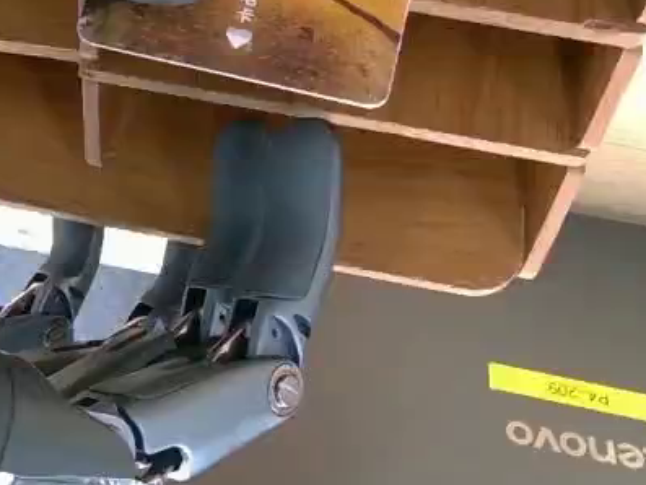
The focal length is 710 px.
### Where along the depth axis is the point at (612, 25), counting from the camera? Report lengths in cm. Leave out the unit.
12.8

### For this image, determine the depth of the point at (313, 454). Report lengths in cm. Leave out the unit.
26.6

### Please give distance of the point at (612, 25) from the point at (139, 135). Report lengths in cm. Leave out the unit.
10.5

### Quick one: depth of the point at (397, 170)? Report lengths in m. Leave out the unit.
0.177

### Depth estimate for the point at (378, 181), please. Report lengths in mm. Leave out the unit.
175

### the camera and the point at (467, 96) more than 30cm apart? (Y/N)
N

